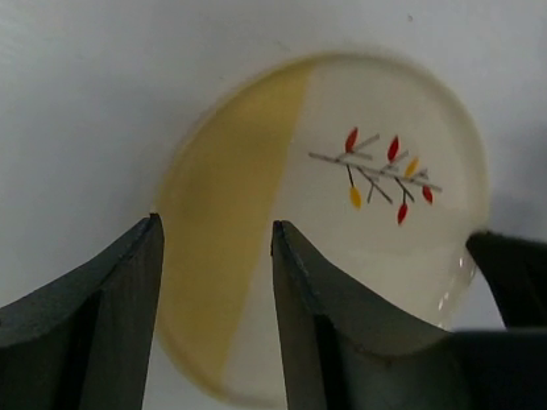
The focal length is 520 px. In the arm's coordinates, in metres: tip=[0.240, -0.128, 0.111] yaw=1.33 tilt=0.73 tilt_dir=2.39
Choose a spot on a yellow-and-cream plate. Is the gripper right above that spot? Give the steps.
Yellow-and-cream plate: pixel (369, 230)
Where the gripper would land: (136, 152)
Error right in the picture: about 0.136 m
Error up in the picture: about -0.057 m
Picture right, in the arm's axes = (cos(yaw), sin(yaw)) = (cos(1.33), sin(1.33)) = (0.238, 0.971)
Picture up, in the arm's axes = (-sin(yaw), cos(yaw)) = (-0.971, 0.238)
Move = error right * picture right + error up * picture up = 0.136 * (0.238, 0.971) + (-0.057) * (-0.971, 0.238) = (0.088, 0.118) m
Target = tip + move = (0.240, -0.128) + (0.088, 0.118) = (0.328, -0.010) m
Length of the move = sqrt(0.088^2 + 0.118^2) = 0.147 m
Lined up (within 0.02 m)? 0.147 >= 0.02, so no
